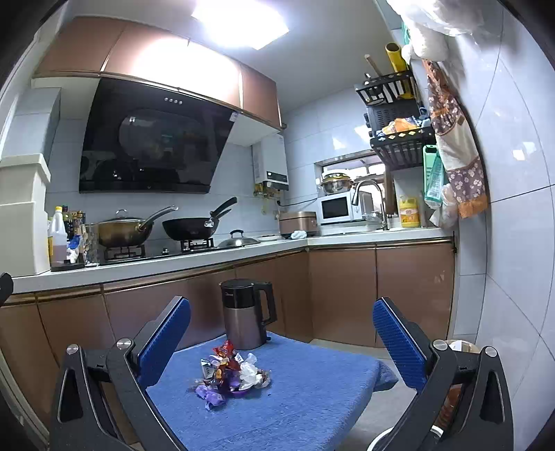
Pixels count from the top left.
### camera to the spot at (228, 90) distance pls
Approx. 1.11 m.

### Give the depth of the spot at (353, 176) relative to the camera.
Approx. 1.80 m.

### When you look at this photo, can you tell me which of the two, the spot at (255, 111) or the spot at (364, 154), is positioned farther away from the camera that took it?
The spot at (364, 154).

